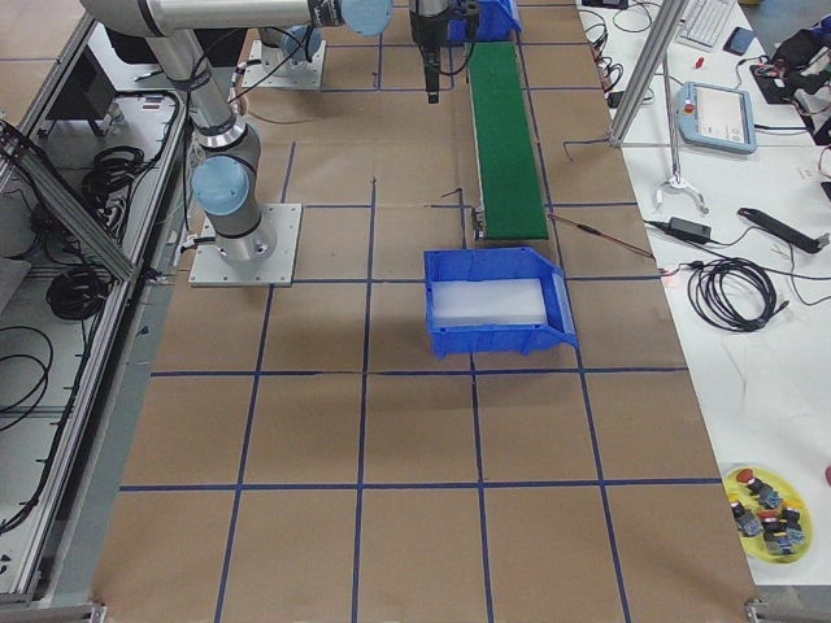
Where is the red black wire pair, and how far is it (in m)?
(586, 229), 1.256 m
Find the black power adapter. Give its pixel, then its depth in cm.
(697, 231), 132.2 cm
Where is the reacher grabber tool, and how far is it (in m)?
(675, 181), 1.427 m
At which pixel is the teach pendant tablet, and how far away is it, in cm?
(718, 117), 153.3 cm
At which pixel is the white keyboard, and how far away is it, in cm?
(704, 27), 177.0 cm
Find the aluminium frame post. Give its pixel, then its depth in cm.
(662, 30), 110.8 cm
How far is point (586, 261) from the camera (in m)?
1.200
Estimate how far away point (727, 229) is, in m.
1.347
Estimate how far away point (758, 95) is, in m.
1.622
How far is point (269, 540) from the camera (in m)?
0.900
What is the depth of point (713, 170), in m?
1.456
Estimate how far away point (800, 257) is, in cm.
129.1
